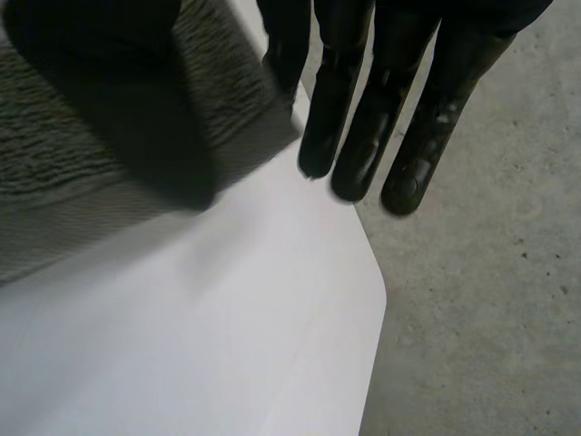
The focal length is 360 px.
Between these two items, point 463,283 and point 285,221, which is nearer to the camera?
point 285,221

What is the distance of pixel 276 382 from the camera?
260 millimetres

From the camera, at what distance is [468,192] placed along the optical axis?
521 mm

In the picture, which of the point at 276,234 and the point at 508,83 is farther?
the point at 508,83

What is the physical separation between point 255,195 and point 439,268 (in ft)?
1.279

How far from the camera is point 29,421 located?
5.07 inches

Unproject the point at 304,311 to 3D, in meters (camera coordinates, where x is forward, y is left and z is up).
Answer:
(0.330, -0.016, -0.088)

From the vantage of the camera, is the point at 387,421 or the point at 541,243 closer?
the point at 541,243

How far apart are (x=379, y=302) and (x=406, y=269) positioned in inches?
3.21

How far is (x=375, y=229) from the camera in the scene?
58.9 centimetres

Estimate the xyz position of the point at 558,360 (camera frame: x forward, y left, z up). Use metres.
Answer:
(0.549, -0.421, -0.225)

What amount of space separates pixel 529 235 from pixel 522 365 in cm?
22.6

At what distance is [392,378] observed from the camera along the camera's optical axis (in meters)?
0.670

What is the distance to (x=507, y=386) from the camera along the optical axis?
0.595 meters

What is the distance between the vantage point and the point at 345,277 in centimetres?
44.8

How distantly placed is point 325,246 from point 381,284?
0.719 ft

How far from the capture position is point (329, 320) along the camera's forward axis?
0.370 metres
